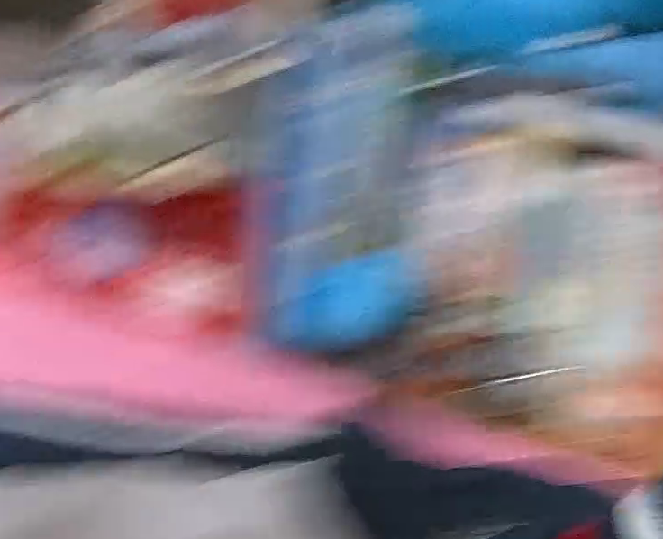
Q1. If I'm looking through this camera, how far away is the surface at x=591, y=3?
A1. It's roughly 47 centimetres from the lens.

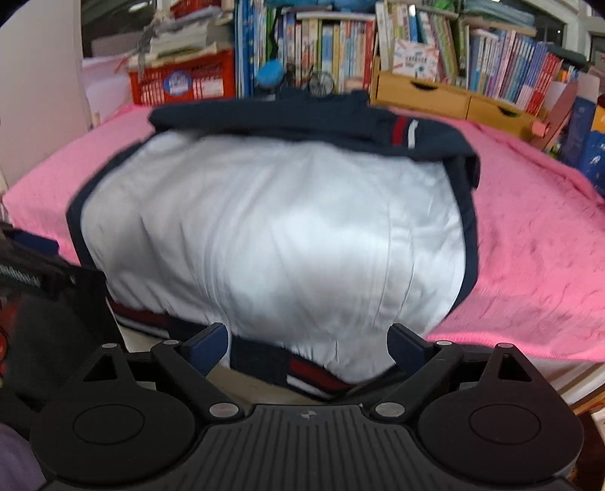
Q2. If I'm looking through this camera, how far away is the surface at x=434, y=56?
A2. It's roughly 50 centimetres from the lens.

